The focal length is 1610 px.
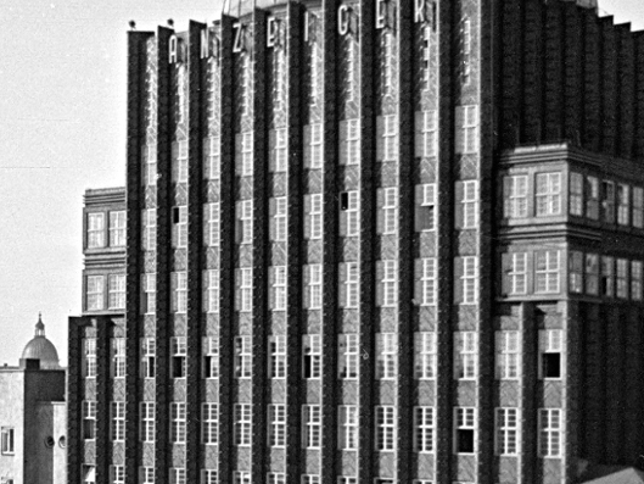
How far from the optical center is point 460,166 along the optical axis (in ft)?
263

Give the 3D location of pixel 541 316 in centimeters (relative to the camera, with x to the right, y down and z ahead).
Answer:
(1026, 352, 7685)

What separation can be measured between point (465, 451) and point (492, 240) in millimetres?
10307

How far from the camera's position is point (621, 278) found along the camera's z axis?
8066cm

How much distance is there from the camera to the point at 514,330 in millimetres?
77739

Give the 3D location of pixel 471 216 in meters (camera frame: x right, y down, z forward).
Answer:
(7.26, -1.23, 79.57)

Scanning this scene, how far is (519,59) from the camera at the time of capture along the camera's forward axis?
80703 mm

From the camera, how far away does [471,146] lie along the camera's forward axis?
7955 centimetres

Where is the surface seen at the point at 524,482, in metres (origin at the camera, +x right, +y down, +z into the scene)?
(9.40, 11.22, 75.98)

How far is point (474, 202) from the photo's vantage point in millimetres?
79288

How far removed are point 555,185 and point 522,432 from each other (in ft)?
38.2

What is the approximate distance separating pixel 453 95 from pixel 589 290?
38.3 ft

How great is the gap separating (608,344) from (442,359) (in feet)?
25.9

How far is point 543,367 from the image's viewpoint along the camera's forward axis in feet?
252

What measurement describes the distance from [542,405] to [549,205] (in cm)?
942

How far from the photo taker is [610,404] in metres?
78.0

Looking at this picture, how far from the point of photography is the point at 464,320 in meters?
79.6

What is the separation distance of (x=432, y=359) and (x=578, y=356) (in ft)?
25.5
